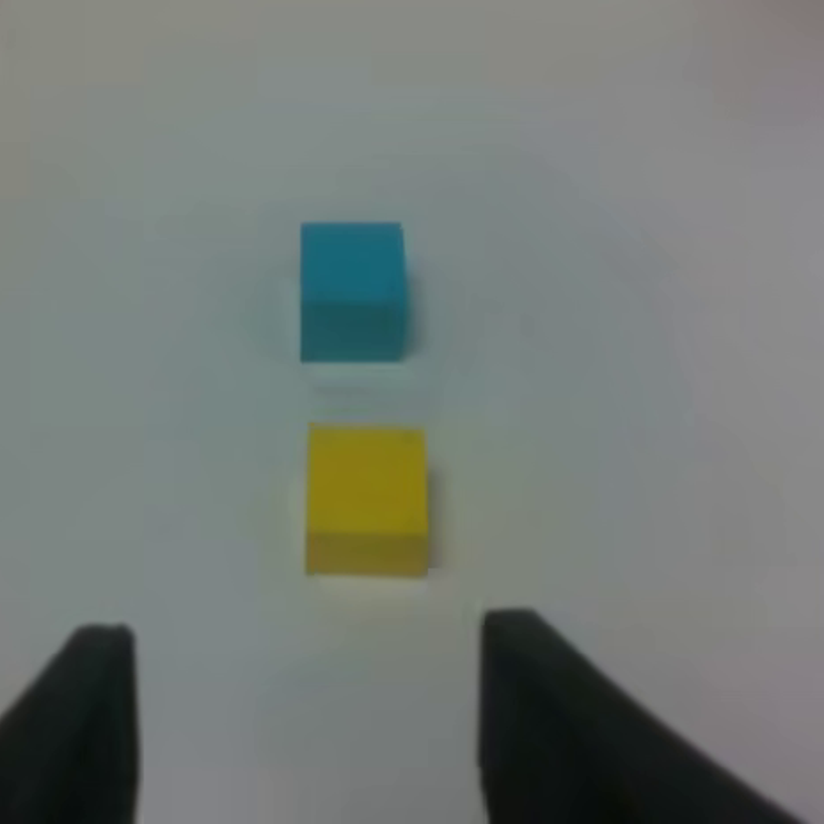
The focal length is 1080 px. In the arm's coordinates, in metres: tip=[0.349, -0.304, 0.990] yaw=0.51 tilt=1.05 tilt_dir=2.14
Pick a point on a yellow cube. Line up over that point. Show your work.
Yellow cube: pixel (366, 522)
Where the gripper would land: below the picture
Offset right in the picture ≈ 0.019 m
Offset up in the picture ≈ 0.127 m
Picture right, in the arm's axes = (cos(yaw), sin(yaw)) = (cos(0.51), sin(0.51)) = (0.873, 0.488)
Picture up, in the arm's axes = (-sin(yaw), cos(yaw)) = (-0.488, 0.873)
Move = offset right × picture right + offset up × picture up = 0.019 × (0.873, 0.488) + 0.127 × (-0.488, 0.873) = (-0.045, 0.120) m
Target = tip + move = (0.349, -0.304) + (-0.045, 0.120) = (0.304, -0.184) m
Distance to move = √((-0.045)² + 0.120²) = 0.128 m
Lined up before moving (within 0.02 m)? 0.128 ≥ 0.02, so no
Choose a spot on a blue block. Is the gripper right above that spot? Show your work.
Blue block: pixel (354, 274)
Where the gripper would land: below the picture
Offset right in the picture ≈ 0.023 m
Offset up in the picture ≈ 0.227 m
Picture right, in the arm's axes = (cos(yaw), sin(yaw)) = (cos(0.51), sin(0.51)) = (0.873, 0.488)
Picture up, in the arm's axes = (-sin(yaw), cos(yaw)) = (-0.488, 0.873)
Move = offset right × picture right + offset up × picture up = 0.023 × (0.873, 0.488) + 0.227 × (-0.488, 0.873) = (-0.091, 0.209) m
Target = tip + move = (0.349, -0.304) + (-0.091, 0.209) = (0.258, -0.095) m
Distance to move = √((-0.091)² + 0.209²) = 0.228 m
Lined up (within 0.02 m)? 0.228 ≥ 0.02, so no
